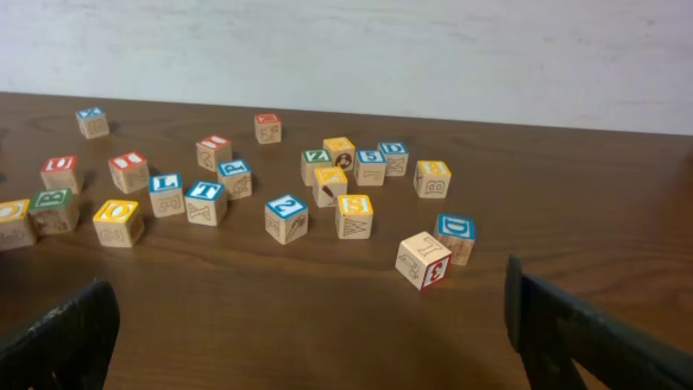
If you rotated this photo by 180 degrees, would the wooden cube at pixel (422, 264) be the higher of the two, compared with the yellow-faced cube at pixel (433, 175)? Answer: yes
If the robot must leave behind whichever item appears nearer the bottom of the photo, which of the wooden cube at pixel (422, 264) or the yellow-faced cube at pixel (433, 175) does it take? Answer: the yellow-faced cube
